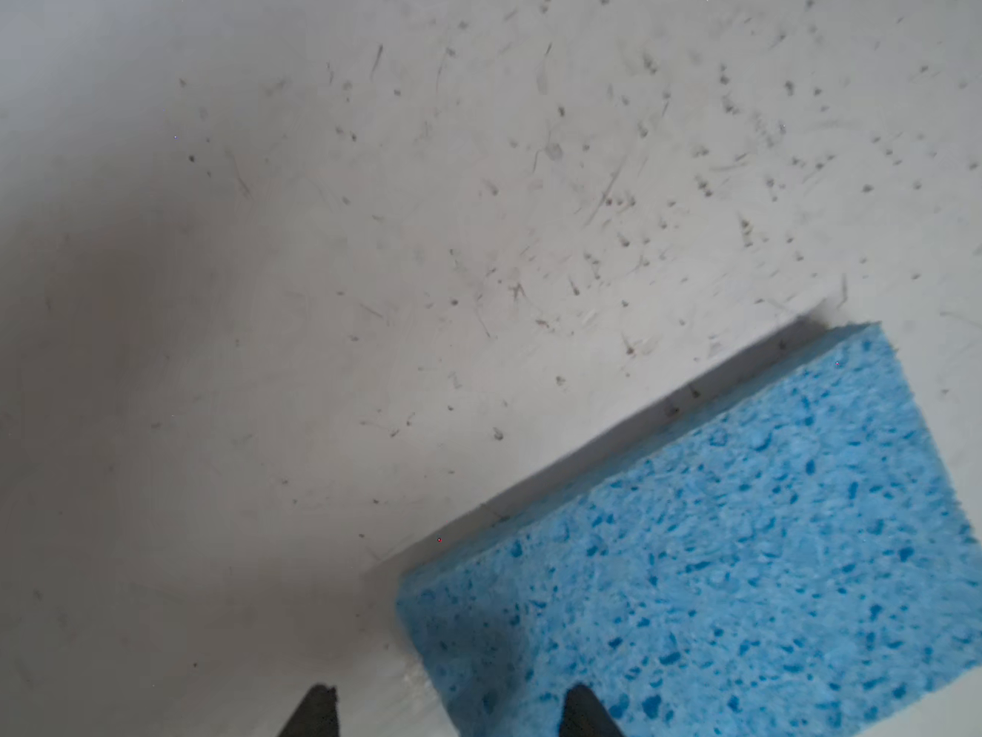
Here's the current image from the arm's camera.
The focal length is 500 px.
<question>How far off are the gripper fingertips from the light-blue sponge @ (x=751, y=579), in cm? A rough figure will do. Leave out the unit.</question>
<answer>7</answer>
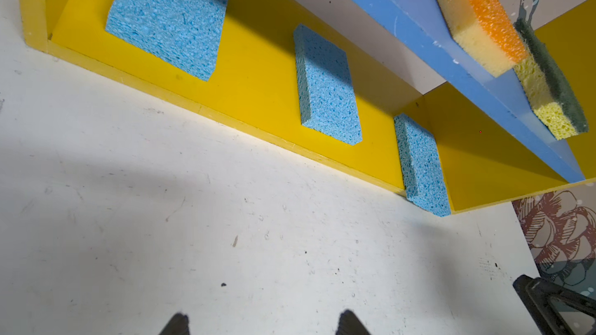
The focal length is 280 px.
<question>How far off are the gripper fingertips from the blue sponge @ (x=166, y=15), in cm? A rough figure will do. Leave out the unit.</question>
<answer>20</answer>
